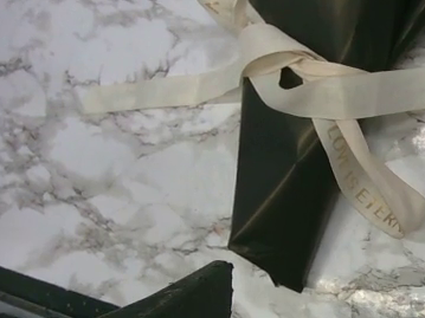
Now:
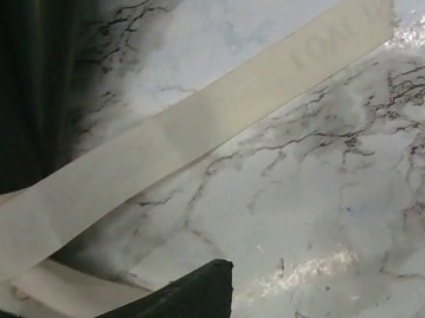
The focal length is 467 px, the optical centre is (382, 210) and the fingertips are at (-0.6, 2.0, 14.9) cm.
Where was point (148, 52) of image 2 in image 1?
out of view
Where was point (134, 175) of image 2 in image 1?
out of view
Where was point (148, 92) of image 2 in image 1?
out of view
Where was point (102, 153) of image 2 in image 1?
[422, 72]
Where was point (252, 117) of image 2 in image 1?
out of view
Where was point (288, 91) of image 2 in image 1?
out of view
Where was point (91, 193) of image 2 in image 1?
[405, 93]
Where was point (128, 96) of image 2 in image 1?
out of view
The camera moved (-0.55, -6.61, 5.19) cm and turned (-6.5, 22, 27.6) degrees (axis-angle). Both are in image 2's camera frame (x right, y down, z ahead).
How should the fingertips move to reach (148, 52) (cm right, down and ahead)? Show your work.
Same point in image 1: out of view, so can't triangulate
Estimated depth ~ 21.3 cm
Right of the camera ~ -10.8 cm
Down from the camera ~ -7.3 cm
From the fingertips = (right, down, depth) - fingertips = (-10.8, -7.3, 21.3) - (-0.6, 2.0, 14.9) = (-10.2, -9.3, 6.4) cm
Between the fingers? no
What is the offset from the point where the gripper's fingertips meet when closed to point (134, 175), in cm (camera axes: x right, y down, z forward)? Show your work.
Same point in image 1: out of view, so can't triangulate
Estimated depth ~ 21.7 cm
Right of the camera = (x - centre x) * depth / focal length = (134 - 382) * 21.7 / 467 = -11.5 cm
Down from the camera = (y - centre y) * depth / focal length = (175 - 210) * 21.7 / 467 = -1.6 cm
From the fingertips = (right, down, depth) - fingertips = (-11.5, -1.6, 21.7) - (-0.6, 2.0, 14.9) = (-10.9, -3.6, 6.8) cm
Between the fingers? no
